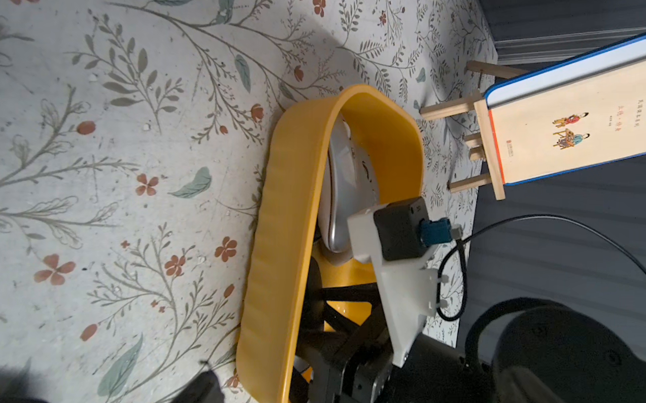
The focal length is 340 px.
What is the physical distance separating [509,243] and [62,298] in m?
0.787

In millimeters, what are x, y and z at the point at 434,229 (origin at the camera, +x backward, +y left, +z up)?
(-202, -68, -16)

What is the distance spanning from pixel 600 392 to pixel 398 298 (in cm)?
10.3

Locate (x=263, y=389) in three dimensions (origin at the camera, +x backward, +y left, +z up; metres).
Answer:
(-0.225, 0.036, -0.112)

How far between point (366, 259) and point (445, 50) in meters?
0.415

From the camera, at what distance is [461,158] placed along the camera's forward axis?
2.029 feet

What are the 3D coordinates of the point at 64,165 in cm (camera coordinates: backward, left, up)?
(-17.0, 11.8, 1.6)

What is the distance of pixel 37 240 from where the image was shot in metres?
0.167

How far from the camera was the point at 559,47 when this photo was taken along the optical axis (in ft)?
2.293

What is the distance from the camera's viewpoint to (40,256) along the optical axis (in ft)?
0.554

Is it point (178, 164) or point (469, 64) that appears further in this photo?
point (469, 64)

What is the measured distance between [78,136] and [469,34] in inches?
23.77

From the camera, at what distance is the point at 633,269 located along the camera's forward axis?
0.598m

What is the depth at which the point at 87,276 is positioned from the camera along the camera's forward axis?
18.4 cm

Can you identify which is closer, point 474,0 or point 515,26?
point 474,0

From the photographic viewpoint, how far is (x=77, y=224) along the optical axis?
7.00 inches

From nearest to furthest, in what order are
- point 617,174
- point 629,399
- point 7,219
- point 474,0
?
point 629,399
point 7,219
point 474,0
point 617,174

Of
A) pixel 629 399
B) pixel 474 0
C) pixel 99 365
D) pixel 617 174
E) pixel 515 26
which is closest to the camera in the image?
pixel 629 399

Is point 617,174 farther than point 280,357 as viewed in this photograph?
Yes

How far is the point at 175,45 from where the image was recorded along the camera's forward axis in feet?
0.658

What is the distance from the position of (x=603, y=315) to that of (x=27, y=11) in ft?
2.853

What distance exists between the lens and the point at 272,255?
0.234m

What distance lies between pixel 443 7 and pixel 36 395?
55.5cm
